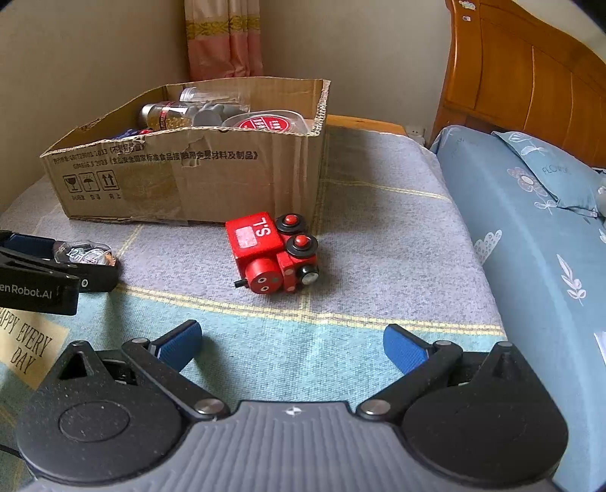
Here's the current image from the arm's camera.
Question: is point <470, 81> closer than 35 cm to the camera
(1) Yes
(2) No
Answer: 2

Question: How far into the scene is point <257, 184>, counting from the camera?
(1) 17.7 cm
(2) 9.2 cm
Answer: 1

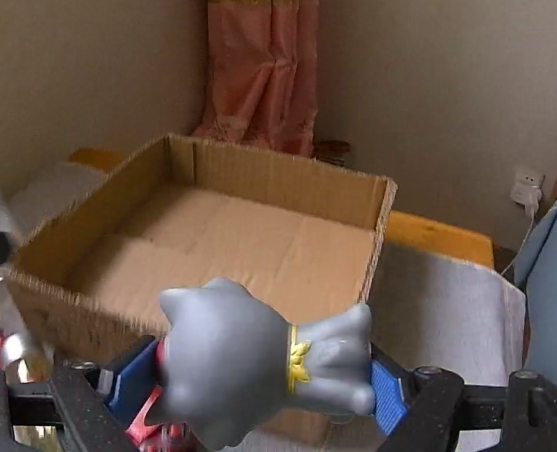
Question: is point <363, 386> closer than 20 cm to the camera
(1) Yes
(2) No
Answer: 1

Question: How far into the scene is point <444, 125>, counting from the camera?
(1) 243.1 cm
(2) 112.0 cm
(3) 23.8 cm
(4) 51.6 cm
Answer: 2

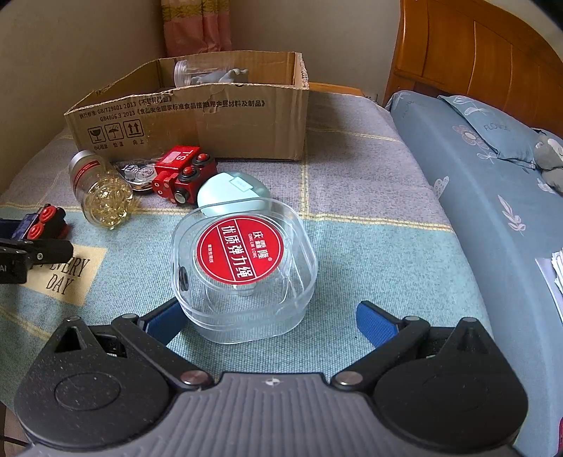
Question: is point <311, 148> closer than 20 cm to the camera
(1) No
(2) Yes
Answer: 1

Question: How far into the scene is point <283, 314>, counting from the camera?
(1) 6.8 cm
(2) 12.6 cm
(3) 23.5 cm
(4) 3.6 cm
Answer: 2

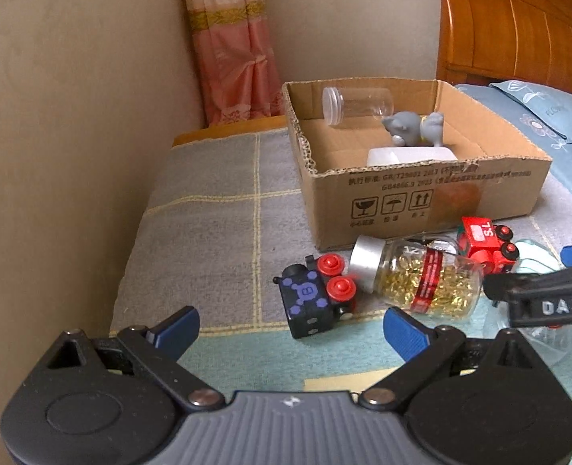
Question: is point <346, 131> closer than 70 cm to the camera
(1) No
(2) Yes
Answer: 2

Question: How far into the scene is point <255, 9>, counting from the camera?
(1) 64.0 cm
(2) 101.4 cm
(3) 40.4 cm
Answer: 1

